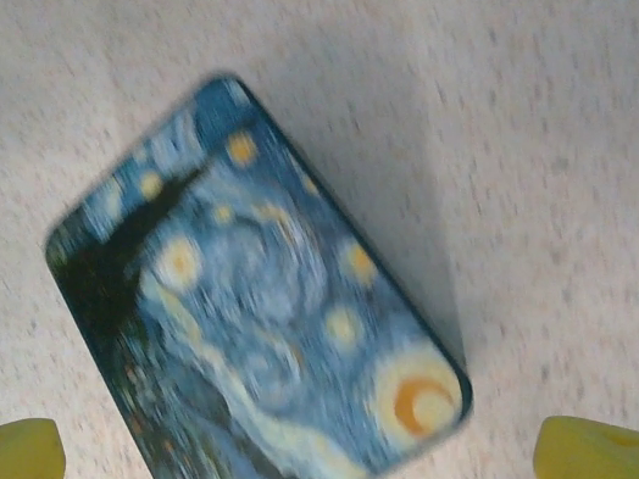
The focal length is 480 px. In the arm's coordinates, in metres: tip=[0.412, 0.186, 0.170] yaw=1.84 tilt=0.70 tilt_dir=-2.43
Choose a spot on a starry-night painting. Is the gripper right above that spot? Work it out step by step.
Starry-night painting: pixel (272, 372)
Going straight down, the gripper lands at: (374, 397)
Error right in the picture ≈ -0.039 m
Error up in the picture ≈ 0.009 m
Picture right, in the arm's axes = (cos(yaw), sin(yaw)) = (cos(1.84), sin(1.84)) = (-0.266, 0.964)
Picture up, in the arm's axes = (-sin(yaw), cos(yaw)) = (-0.964, -0.266)
Move = error right * picture right + error up * picture up = -0.039 * (-0.266, 0.964) + 0.009 * (-0.964, -0.266) = (0.002, -0.040) m
Goal = tip + move = (0.412, 0.186) + (0.002, -0.040) = (0.414, 0.146) m
Distance to move = sqrt(0.002^2 + (-0.040)^2) = 0.040 m
Lined up (within 0.02 m)? 0.040 >= 0.02, so no
